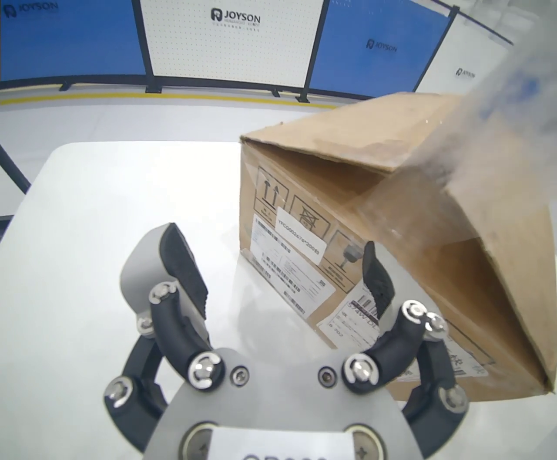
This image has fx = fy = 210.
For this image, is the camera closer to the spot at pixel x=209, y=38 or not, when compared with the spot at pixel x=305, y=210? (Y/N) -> N.
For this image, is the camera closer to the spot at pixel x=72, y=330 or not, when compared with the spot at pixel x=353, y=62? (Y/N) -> Y.
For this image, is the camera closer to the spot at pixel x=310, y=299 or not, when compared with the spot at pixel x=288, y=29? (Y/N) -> Y.
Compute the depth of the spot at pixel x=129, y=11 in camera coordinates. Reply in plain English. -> The image puts the spot at pixel x=129, y=11 at a depth of 1.39 meters.
